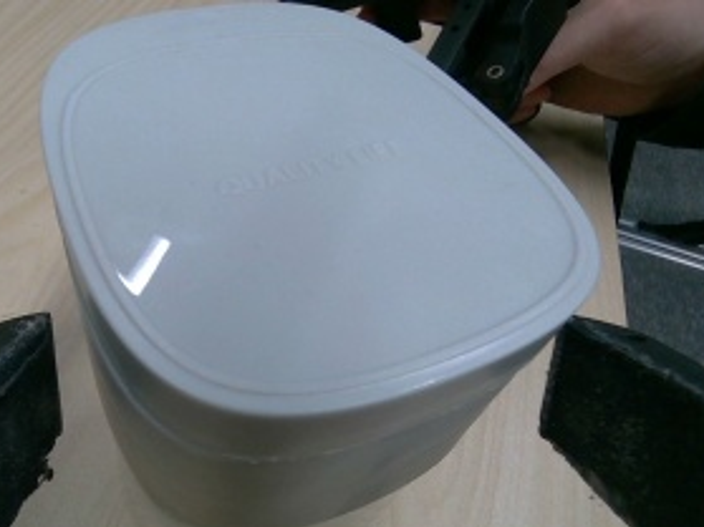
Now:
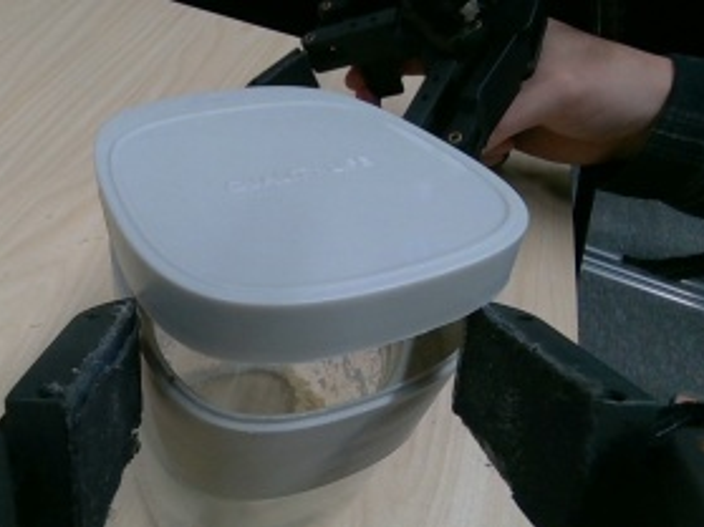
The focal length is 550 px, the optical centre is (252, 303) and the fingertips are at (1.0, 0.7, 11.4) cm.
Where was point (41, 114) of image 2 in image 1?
[15, 79]
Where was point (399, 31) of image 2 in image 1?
out of view
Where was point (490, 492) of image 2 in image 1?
[538, 492]
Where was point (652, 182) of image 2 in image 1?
out of view
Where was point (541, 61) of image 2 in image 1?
out of view
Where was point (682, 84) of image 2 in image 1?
out of view
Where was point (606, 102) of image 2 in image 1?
[665, 31]
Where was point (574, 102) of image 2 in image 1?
[627, 32]
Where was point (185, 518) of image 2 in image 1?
out of view
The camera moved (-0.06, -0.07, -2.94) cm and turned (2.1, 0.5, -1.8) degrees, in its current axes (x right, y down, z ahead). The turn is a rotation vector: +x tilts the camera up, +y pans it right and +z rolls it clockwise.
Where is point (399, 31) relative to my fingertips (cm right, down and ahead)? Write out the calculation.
In image 1: out of view, so can't triangulate
Depth ≈ 25.6 cm
Right of the camera ≈ 6.9 cm
Down from the camera ≈ -12.8 cm
Offset = (right, down, depth) − fingertips = (6.9, -12.8, 25.6) − (1.0, 0.7, 11.4) = (5.9, -13.5, 14.2) cm
Between the fingers? no
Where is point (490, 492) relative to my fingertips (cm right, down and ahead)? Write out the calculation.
In image 1: (538, 492)
Lens distortion: small
With the camera's turn undone = (538, 492) rotated by (-2.1, -0.5, 1.8) degrees = (529, 523)
Shift in x = 529 − 490 = 39 px
Pixels from centre = 529 − 252 = 277 px
Depth = (focal length × move right − pixels from centre × move ahead) / shift = (550 × (-0.06) − 277 × (-2.94)) / 39 = (-33 − (-814.38)) / 39 = 781.38 / 39 = 20.0 cm
Right of the camera = (x − centre x) × depth / focal length = (490 − 252) × 20.0 / 550 = 8.7 cm
Down from the camera = (y − centre y) × depth / focal length = (492 − 303) × 20.0 / 550 = 6.9 cm
Offset = (right, down, depth) − fingertips = (8.7, 6.9, 20.0) − (1.0, 0.7, 11.4) = (7.7, 6.2, 8.6) cm
Between the fingers? no
